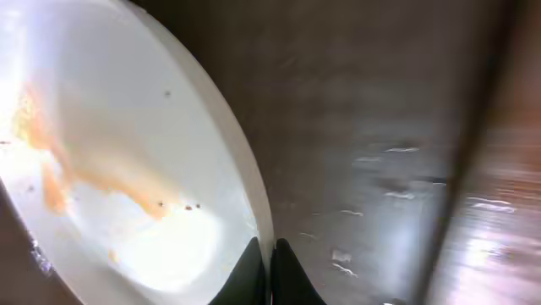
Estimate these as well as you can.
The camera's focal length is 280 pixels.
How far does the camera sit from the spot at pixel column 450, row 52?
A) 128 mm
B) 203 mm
A
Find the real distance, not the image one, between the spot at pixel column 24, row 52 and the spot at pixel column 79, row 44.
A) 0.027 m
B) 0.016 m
A
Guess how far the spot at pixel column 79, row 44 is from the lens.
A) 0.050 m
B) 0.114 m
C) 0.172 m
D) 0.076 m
B
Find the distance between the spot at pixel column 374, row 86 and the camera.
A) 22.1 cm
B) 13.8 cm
B
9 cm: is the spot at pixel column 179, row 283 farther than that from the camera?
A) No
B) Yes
B
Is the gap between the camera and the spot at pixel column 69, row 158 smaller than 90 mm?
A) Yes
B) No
B
